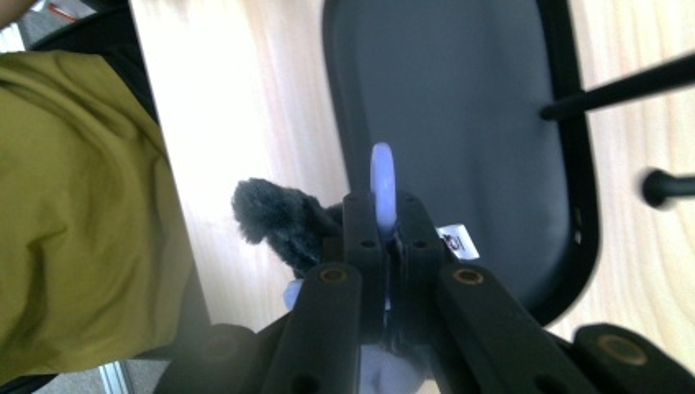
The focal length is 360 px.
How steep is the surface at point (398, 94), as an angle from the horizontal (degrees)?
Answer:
1
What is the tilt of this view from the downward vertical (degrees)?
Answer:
13
